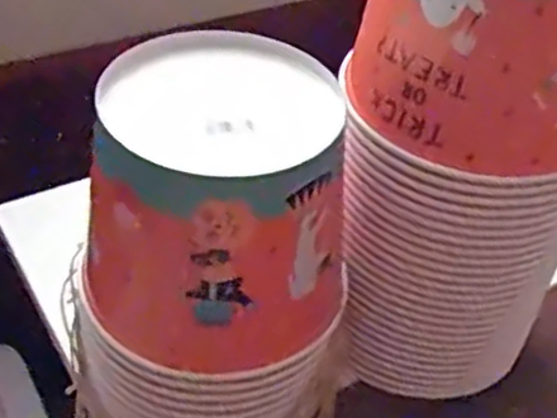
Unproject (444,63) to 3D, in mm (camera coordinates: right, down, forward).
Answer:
(87, -77, 432)

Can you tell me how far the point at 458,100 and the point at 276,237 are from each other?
0.399ft

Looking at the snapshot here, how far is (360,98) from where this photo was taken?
0.49m

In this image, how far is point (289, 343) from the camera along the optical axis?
48.0 cm

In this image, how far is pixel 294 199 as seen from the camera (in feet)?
1.36

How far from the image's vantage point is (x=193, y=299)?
439 millimetres

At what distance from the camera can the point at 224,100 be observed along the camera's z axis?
17.30 inches

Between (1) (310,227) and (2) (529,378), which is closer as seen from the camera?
(1) (310,227)

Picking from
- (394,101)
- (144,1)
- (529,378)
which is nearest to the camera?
(394,101)

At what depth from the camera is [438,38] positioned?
0.43 metres

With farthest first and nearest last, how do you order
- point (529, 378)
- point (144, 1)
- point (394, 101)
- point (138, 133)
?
point (144, 1)
point (529, 378)
point (394, 101)
point (138, 133)

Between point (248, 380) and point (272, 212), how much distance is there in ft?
0.44

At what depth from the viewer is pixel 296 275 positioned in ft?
1.46

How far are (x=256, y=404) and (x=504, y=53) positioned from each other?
0.828 feet

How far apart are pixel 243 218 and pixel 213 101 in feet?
0.23

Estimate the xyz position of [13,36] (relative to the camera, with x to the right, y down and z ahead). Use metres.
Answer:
(-0.315, -0.205, 0.952)

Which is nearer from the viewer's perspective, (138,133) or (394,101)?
(138,133)

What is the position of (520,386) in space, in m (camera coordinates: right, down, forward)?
(0.177, 0.130, 0.614)

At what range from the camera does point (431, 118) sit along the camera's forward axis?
0.45 meters

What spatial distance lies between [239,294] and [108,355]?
0.373 ft

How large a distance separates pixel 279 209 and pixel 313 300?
0.08 metres

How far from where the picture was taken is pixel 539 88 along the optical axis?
16.67 inches
